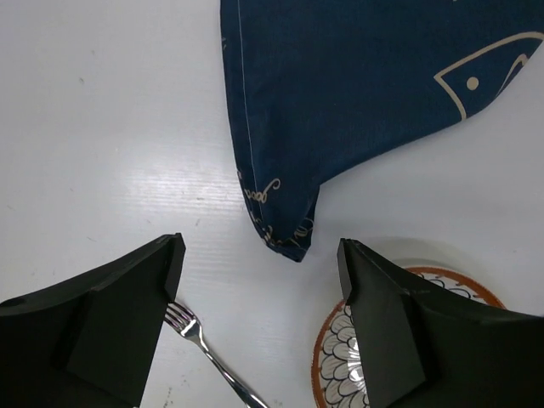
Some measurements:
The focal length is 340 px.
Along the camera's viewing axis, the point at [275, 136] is 13.1 inches out.
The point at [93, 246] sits 14.0 inches from the camera.
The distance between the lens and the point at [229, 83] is 13.3 inches.
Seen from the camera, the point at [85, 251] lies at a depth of 14.0 inches.
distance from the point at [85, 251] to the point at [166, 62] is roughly 8.6 inches
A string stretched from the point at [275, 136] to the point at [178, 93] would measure 4.4 inches.
